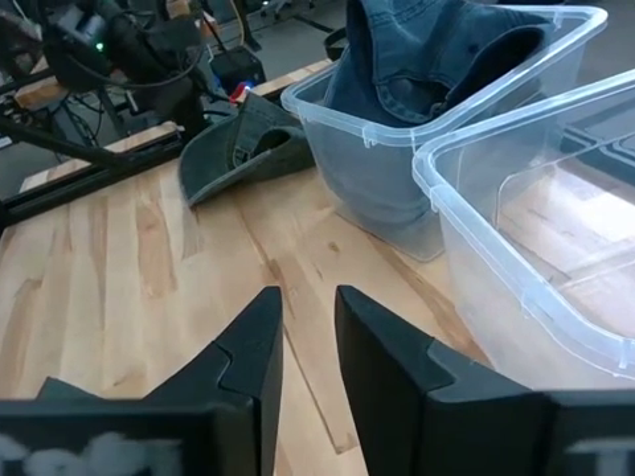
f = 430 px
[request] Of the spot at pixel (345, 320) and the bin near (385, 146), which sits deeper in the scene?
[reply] Farther: the bin near (385, 146)
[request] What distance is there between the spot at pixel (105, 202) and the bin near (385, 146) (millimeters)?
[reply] About 505 millimeters, straight-line.
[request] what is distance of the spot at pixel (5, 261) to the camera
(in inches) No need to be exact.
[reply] About 23 inches.
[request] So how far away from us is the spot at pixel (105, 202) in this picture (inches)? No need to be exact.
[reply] Depth: 26 inches.
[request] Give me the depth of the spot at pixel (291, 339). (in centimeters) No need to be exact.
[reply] Its depth is about 38 centimeters.
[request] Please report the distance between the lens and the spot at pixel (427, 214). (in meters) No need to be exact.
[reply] Estimated at 0.39 meters.
